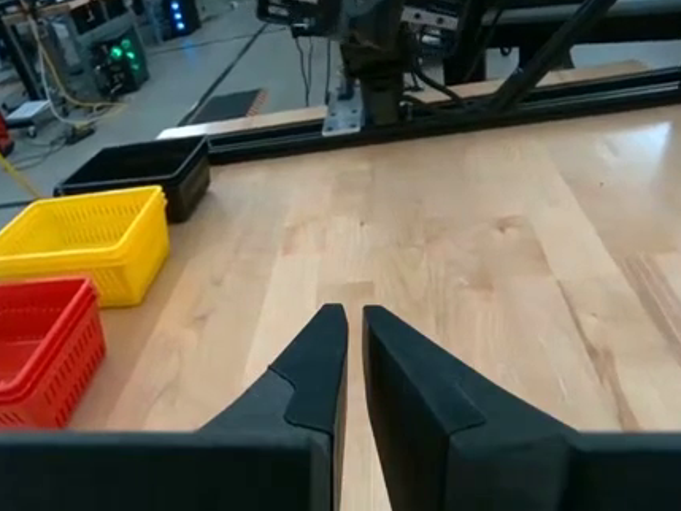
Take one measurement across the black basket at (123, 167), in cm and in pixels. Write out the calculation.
Physical size: about 17.9 cm
Edge pixels: (54, 192), (210, 176)
Size in pixels = sqrt((210 - 54)^2 + (192 - 176)^2) = 157 px
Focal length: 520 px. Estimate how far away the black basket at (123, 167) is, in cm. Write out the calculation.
Depth = focal length * physical size / size in pixels = 520 * 17.9 / 157 = 59.3 cm
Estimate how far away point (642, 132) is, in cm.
56.1
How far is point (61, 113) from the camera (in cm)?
403.3
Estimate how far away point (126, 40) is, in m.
4.29
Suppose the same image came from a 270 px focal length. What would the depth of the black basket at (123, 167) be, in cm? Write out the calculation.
Depth = focal length * physical size / size in pixels = 270 * 17.9 / 157 = 30.8 cm
